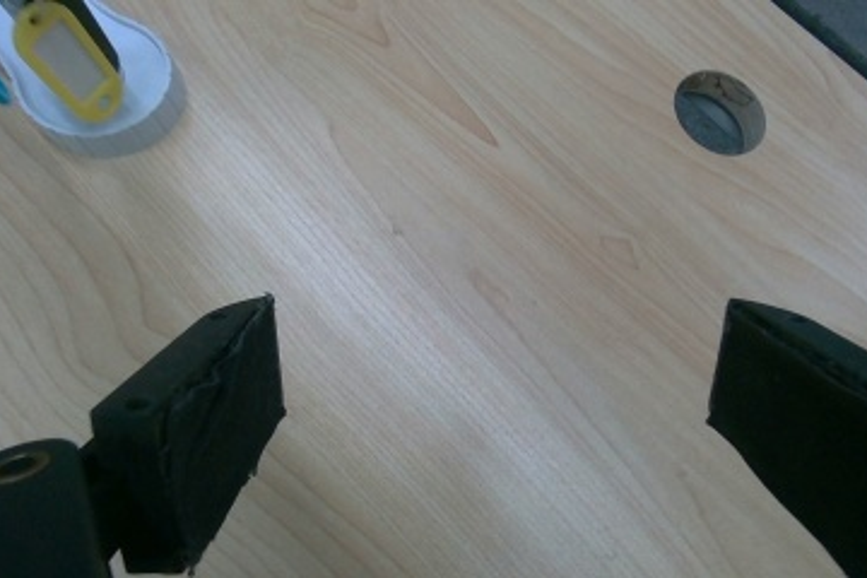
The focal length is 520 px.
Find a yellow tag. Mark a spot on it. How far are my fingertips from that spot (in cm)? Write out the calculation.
Where the fingertips would meet: pixel (490, 329), depth: about 11.2 cm
Yellow tag: pixel (54, 44), depth: about 17.5 cm
Forward = object depth - fingertip depth = 17.5 - 11.2 = 6.3 cm
Right of the fingertips: about -14.2 cm
Down from the fingertips: about -9.1 cm
Total distance = sqrt(forward^2 + right^2 + down^2) = sqrt(6.3^2 + (-14.2)^2 + (-9.1)^2) = 18.0 cm
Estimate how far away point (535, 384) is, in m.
0.211
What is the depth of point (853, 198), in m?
0.262
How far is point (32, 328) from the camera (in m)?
0.190
